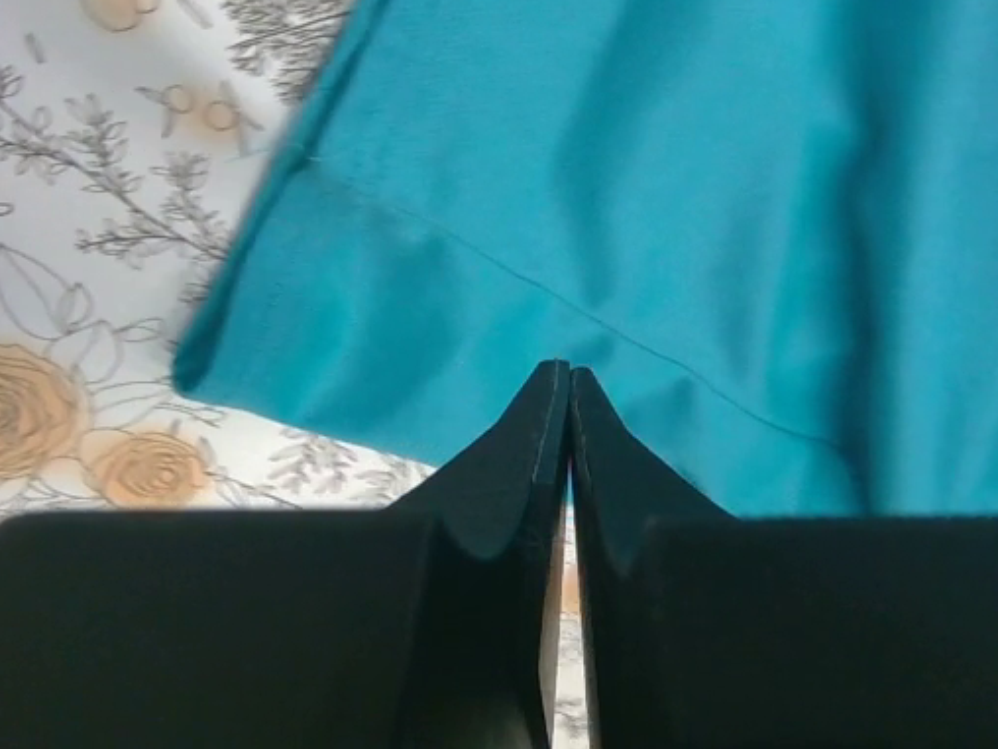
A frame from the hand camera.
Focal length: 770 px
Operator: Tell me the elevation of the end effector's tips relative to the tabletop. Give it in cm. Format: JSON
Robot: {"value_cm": 7.8}
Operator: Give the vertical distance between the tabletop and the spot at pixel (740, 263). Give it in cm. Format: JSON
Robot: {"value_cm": 1.5}
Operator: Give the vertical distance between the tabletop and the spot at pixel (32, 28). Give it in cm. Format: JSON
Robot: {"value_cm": 0.0}
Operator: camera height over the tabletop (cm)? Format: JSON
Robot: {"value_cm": 19.4}
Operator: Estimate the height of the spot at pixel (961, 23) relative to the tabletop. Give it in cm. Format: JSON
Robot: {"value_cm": 1.8}
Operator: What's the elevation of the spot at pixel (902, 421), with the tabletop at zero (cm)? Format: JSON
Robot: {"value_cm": 2.4}
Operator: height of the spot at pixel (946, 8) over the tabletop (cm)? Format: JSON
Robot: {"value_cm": 1.6}
